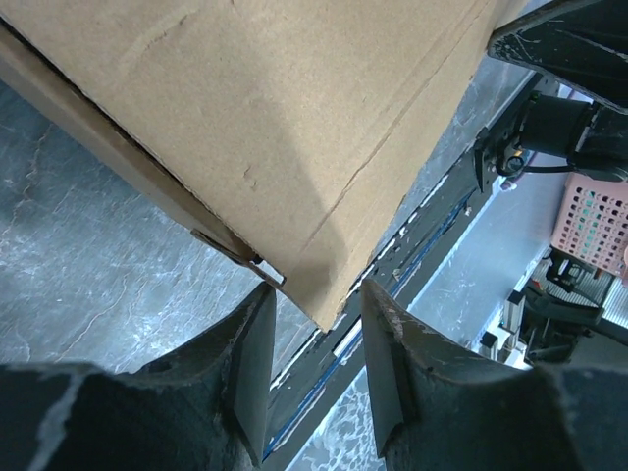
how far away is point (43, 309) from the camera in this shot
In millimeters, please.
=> 161
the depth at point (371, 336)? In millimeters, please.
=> 104
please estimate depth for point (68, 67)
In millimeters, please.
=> 78
